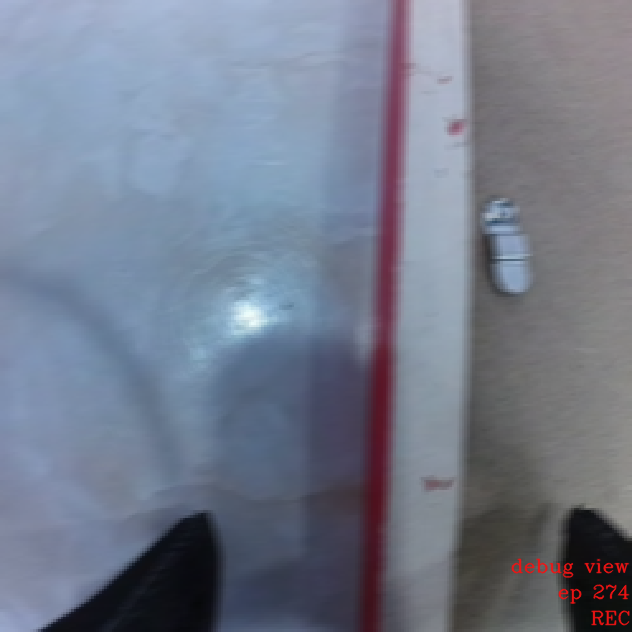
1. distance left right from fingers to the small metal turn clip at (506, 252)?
Right: 28mm.
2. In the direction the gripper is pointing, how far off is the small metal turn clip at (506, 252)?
41mm.
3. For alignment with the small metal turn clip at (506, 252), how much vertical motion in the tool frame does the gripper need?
Up: 49mm.
